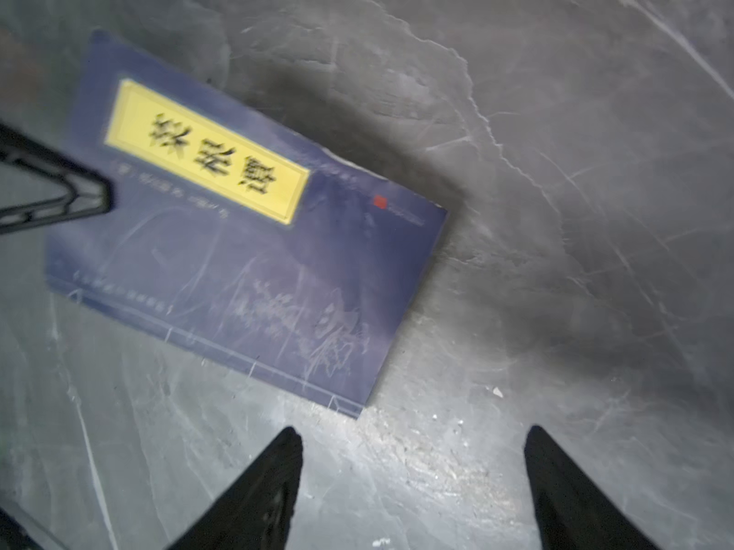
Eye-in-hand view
What's the depth of pixel x=482, y=419 in this frame, in cm? Leave out the unit. 17.8
If I'm looking through this camera, how far away is pixel x=694, y=167, in cm? Leave out the unit. 14.6
Tell me how far into the scene pixel x=165, y=475 sits, measured from the camera. Measure in cm. Leave out the unit. 25.8
pixel x=564, y=101 further from lens than pixel x=591, y=526 yes
is pixel x=505, y=38 further away than 37 centimeters from cam no
Checking: how far is pixel x=447, y=360 from my camera right now, in cm? Leave out the unit. 18.8
